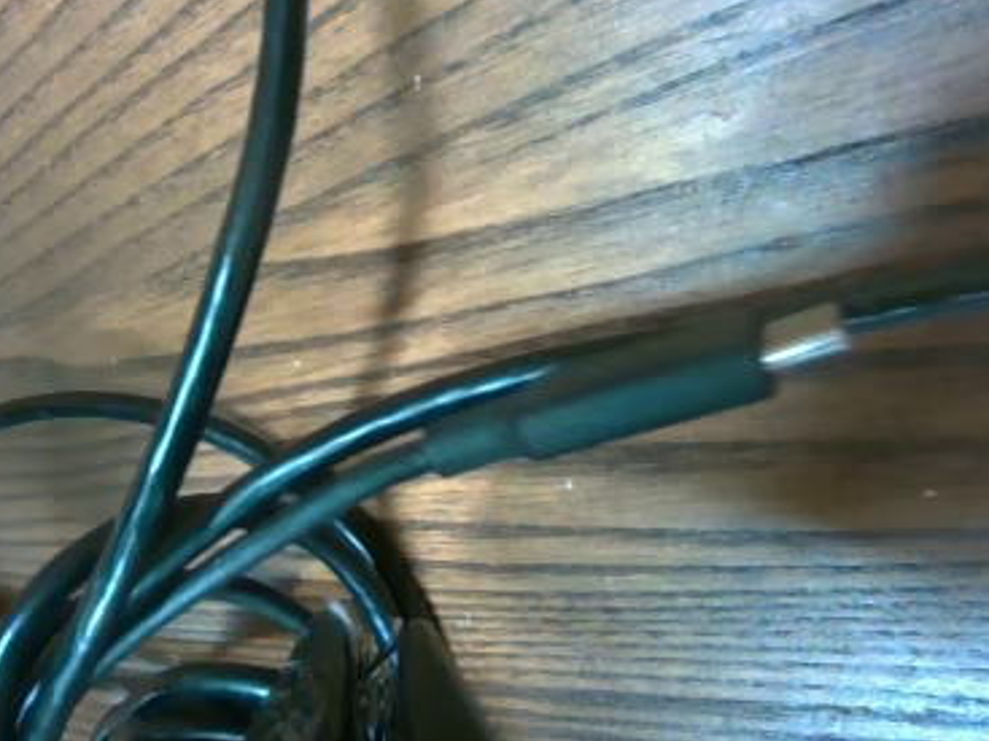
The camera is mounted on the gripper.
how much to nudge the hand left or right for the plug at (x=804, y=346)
Right by 44 millimetres.
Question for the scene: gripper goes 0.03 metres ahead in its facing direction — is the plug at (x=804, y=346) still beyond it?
No.
